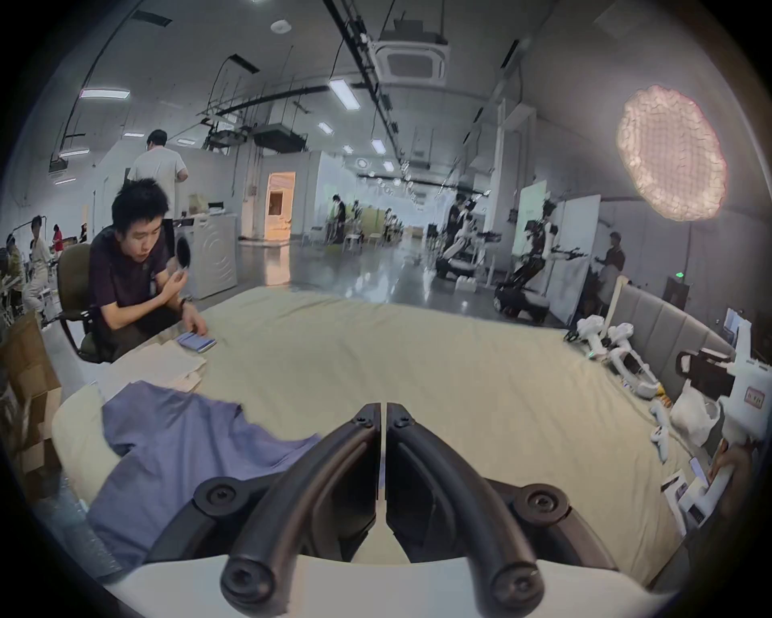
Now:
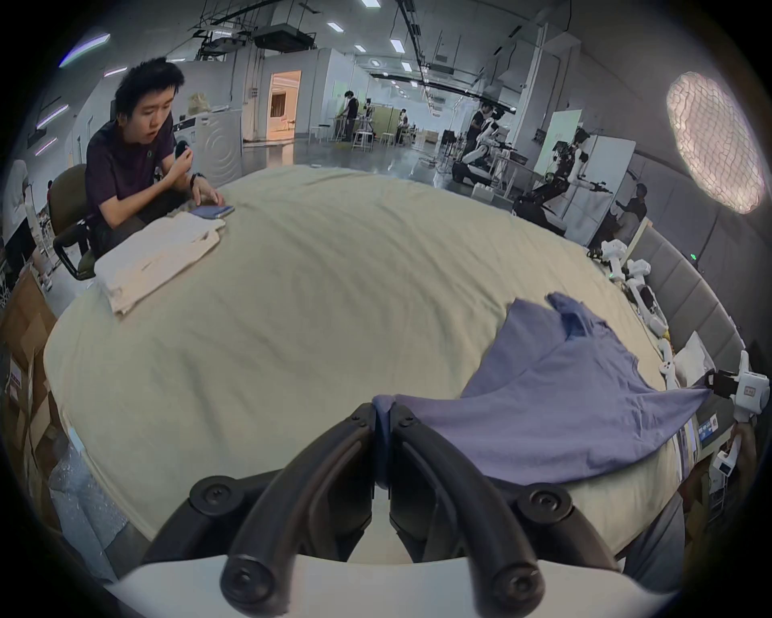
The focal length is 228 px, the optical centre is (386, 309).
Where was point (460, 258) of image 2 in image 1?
[406, 400]
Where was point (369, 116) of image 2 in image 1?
[357, 218]
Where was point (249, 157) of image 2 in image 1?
[248, 256]
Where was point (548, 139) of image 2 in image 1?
[520, 218]
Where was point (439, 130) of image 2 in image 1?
[423, 224]
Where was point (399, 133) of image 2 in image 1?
[387, 232]
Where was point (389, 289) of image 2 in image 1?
hidden
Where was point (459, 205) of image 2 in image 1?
[422, 326]
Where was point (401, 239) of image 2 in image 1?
[352, 384]
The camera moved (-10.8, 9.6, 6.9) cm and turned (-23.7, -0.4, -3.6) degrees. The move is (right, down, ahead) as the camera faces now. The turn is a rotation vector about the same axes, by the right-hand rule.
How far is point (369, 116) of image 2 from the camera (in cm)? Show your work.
Same point in image 1: (357, 218)
Lens distortion: too large to triangulate
Depth by eye ≈ 475.6 cm
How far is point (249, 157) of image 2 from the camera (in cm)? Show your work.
Same point in image 1: (248, 256)
Lens distortion: too large to triangulate
Depth by eye ≈ 329.4 cm
